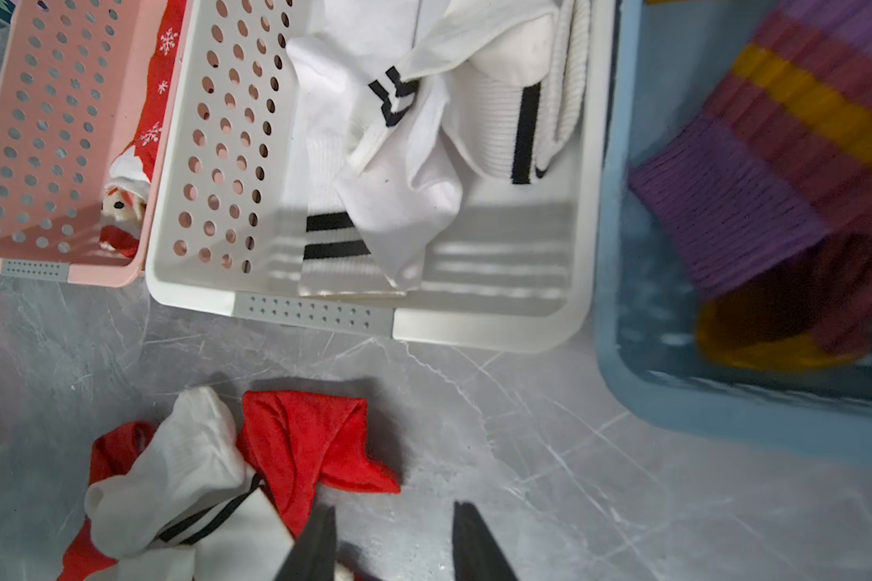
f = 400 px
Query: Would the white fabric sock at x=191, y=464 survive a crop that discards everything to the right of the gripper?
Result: Yes.
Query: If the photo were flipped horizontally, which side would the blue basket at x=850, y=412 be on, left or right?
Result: Left.
